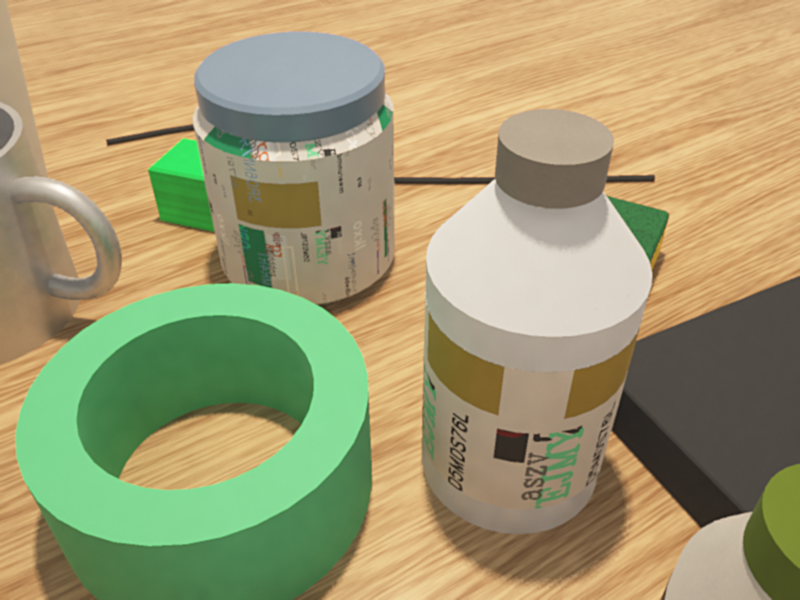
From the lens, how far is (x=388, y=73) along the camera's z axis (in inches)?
21.50

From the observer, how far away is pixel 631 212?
36.5 centimetres

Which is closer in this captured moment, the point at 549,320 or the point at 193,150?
the point at 549,320

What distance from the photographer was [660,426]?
26.7cm

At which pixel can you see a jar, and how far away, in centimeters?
[298, 162], 29.6 centimeters

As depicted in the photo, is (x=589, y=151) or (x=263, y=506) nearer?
(x=589, y=151)

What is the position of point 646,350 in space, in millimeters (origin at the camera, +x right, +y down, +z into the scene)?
(96, 20, 295)

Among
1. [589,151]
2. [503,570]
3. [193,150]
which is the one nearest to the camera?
[589,151]

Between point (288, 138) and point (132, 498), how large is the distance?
146mm

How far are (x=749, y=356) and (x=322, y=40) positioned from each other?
0.222 metres

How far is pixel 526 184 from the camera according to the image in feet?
0.635

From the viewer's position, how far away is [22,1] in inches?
26.00

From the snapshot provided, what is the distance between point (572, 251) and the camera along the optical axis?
199 mm

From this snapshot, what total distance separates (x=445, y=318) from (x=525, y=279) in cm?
2.8

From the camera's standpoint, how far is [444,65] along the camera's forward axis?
1.826 ft

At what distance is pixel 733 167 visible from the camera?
0.446 m

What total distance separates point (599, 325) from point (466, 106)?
334 mm

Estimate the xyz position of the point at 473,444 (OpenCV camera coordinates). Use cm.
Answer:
(2.3, 4.5, 23.8)
